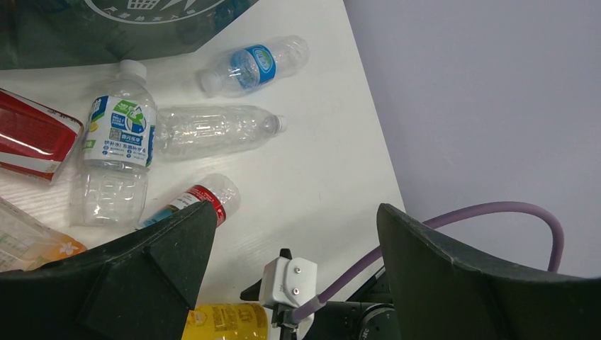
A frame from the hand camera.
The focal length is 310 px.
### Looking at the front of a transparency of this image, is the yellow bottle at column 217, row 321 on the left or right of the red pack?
right

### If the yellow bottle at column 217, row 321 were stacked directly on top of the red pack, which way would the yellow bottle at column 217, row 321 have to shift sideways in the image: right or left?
left

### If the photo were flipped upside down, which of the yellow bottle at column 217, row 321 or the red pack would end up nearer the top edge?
the yellow bottle

